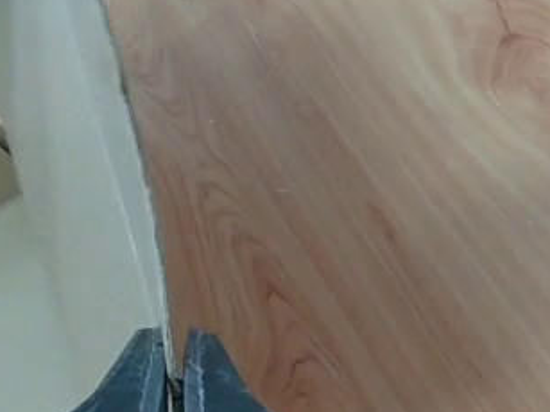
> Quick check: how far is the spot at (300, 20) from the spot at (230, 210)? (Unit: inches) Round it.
Looks like 5 in.
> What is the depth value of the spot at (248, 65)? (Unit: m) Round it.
Roughly 0.46 m from the viewpoint.
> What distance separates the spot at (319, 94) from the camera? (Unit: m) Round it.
It's roughly 0.44 m from the lens.
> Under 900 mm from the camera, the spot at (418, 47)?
yes
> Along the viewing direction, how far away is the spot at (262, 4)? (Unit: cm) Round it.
About 47 cm.
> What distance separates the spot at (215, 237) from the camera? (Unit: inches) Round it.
Maybe 17 in.
